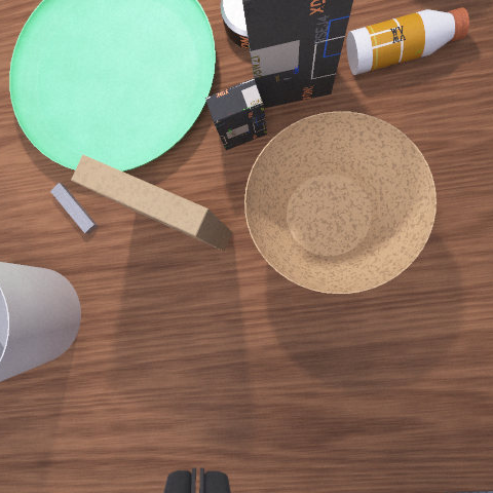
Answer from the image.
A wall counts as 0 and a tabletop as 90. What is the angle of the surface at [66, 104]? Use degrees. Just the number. 90
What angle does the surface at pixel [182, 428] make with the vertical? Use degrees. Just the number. 90
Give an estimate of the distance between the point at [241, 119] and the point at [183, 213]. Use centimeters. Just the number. 14.5
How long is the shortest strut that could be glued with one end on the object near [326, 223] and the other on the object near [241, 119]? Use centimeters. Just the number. 3.2
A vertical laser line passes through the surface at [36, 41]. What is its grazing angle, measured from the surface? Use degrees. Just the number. 61
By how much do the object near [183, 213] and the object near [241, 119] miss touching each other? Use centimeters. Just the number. 8.6
